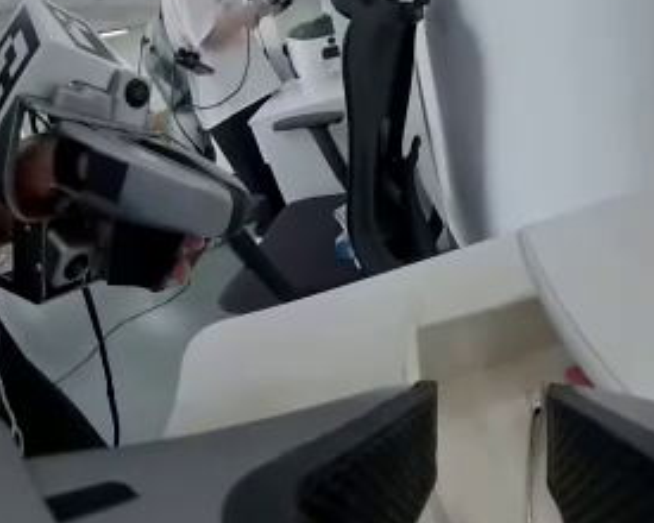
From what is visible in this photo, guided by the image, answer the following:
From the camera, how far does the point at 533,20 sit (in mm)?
327

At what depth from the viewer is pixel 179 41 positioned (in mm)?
1404

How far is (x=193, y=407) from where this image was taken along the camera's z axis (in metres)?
0.31

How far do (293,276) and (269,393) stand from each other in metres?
0.73

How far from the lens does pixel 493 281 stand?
283mm

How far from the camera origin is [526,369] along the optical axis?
195mm

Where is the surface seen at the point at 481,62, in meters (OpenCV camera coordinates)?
(0.250, -0.359, 0.542)

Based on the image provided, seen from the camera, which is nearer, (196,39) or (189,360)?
(189,360)

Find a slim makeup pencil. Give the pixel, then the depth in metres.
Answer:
(533,474), 0.154 metres

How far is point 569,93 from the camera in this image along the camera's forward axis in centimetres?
30.1

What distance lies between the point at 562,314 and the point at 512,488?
10.1cm

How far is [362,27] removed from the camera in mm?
526

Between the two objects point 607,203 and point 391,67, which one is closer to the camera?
point 607,203

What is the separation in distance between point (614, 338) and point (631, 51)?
0.848 feet

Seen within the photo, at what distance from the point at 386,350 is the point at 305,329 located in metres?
0.08

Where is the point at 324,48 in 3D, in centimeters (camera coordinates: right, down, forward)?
(-10.9, -143.1, 232.2)

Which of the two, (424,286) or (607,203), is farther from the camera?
(424,286)

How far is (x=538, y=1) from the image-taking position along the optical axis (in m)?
0.30
